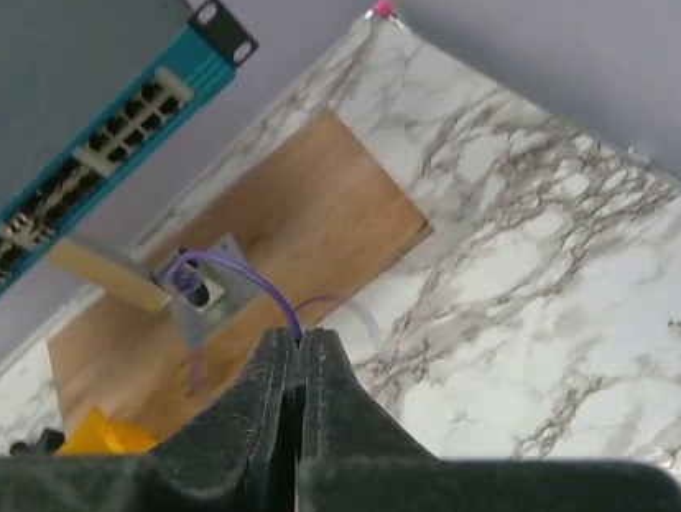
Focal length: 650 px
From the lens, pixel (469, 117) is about 65 cm away.
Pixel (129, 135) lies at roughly 37 cm from the camera.
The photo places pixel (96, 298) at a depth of 78 cm.
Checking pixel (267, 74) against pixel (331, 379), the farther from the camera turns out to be pixel (267, 74).
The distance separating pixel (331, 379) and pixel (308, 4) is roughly 72 cm.
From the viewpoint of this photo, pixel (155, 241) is 78 cm away.
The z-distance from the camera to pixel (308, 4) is 76 cm.
